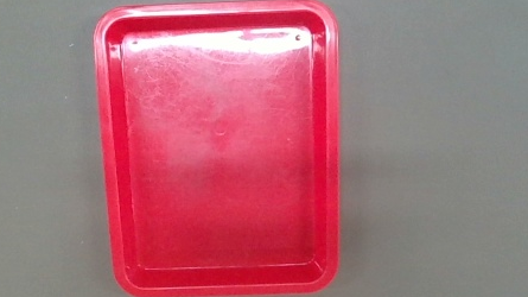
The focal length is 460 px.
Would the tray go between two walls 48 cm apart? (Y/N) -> Y.
